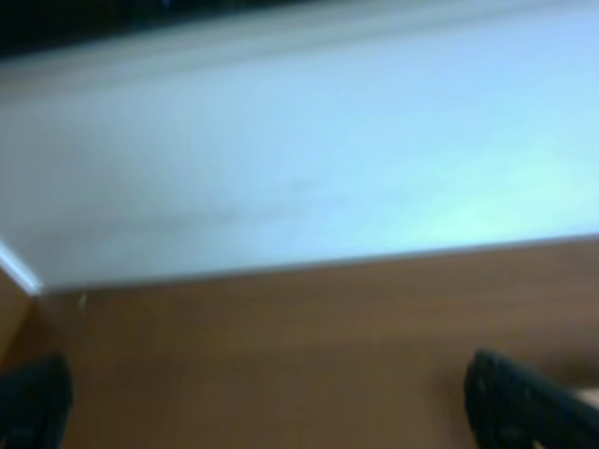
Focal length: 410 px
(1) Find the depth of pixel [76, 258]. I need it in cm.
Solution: 67.7
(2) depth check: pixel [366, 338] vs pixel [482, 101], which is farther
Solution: pixel [366, 338]
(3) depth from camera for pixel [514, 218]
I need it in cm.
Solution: 64.5
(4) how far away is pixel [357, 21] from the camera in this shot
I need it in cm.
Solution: 42.9
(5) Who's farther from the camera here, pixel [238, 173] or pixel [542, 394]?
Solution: pixel [238, 173]
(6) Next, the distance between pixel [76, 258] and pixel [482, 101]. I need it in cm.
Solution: 66.4
